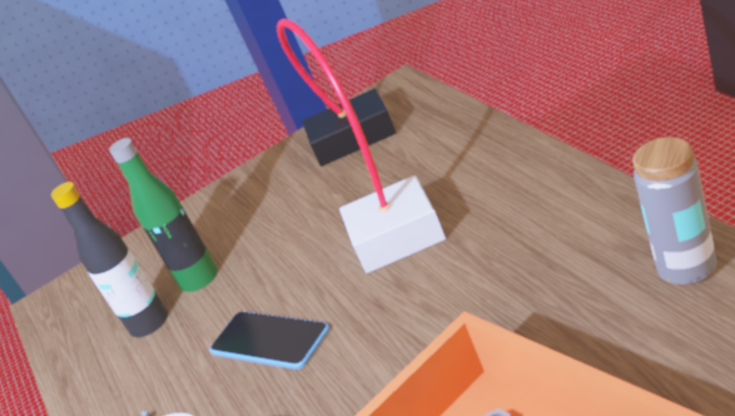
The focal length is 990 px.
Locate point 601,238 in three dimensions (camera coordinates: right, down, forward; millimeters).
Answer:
(269, 35, 1145)

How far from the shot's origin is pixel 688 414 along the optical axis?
2.678 ft

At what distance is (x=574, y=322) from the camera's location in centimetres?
105.3

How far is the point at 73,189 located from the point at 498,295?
1.750ft

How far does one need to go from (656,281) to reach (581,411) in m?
0.200

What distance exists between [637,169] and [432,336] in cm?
29.6

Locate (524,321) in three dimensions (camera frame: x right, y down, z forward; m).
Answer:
(0.171, 0.124, 1.081)

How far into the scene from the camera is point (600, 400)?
2.929 ft

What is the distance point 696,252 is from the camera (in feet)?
3.314

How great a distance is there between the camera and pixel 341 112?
4.933 ft

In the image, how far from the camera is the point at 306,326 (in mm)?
1193

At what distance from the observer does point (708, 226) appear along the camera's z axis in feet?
3.312

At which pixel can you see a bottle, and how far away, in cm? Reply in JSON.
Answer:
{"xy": [165, 222], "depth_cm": 129.0}

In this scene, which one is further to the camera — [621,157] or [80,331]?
[621,157]

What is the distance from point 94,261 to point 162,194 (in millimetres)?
123

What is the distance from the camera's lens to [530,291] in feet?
3.661

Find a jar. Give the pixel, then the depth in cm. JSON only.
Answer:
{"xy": [674, 211], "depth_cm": 98.0}
